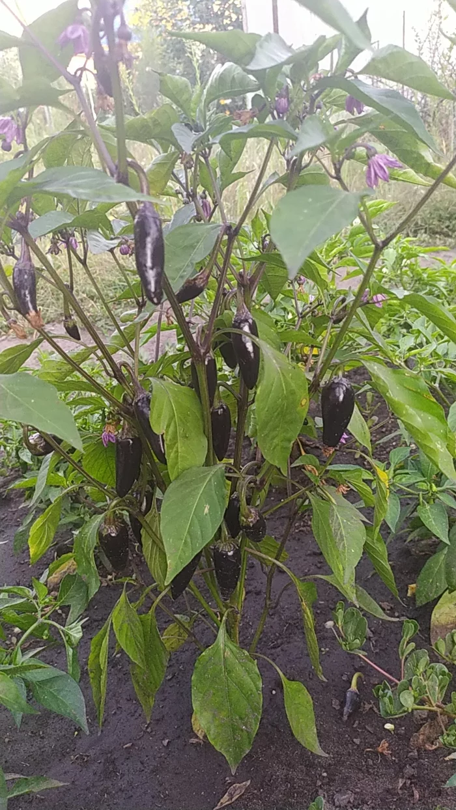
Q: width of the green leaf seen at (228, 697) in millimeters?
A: ~48 millimeters
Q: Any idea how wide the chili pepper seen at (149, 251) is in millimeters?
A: ~15 millimeters
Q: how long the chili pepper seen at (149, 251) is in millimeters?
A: ~50 millimeters
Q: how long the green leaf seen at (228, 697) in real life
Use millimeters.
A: ~110 millimeters
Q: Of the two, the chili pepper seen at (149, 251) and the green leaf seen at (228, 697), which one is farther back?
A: the green leaf
